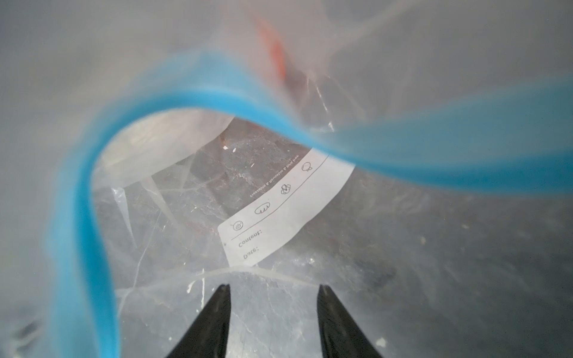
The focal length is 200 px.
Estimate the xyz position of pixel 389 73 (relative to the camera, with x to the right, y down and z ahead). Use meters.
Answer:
(0.108, -0.094, 0.192)

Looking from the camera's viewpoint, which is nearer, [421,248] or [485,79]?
[421,248]

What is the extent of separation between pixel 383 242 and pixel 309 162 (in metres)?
0.09

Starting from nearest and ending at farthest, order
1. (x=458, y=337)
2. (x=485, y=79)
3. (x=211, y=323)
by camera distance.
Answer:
(x=211, y=323)
(x=458, y=337)
(x=485, y=79)

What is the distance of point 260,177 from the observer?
0.20 m

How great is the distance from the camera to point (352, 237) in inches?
6.13

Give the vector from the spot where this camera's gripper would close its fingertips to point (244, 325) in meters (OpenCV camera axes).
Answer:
(-0.027, 0.060, 0.068)

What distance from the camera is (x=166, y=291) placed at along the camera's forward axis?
7.83 inches

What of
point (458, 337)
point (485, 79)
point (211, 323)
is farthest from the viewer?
point (485, 79)

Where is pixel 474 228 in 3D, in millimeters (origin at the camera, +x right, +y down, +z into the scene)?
(130, 30, 132)

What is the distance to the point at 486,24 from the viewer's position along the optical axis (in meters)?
0.17

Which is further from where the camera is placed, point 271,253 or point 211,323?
point 271,253

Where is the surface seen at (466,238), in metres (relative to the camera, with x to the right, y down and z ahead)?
(0.125, 0.037, 0.131)

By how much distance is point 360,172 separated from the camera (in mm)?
170

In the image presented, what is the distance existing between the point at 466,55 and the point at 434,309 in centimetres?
19.2

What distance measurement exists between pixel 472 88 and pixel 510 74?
25mm

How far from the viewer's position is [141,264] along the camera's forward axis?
0.722 ft

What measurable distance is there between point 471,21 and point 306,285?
0.26 meters

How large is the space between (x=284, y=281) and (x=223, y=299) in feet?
0.29

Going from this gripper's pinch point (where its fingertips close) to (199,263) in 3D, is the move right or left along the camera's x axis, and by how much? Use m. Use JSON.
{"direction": "left", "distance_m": 0.076}

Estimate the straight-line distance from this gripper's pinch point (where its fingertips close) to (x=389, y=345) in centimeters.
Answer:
9.2

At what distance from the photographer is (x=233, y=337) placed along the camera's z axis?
0.16 m

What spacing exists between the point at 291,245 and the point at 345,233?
4.5 cm

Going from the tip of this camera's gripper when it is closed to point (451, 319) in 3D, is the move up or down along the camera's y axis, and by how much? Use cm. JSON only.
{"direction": "down", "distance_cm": 2.9}

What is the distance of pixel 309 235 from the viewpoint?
0.550 ft

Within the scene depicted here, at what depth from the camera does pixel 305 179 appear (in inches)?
7.26
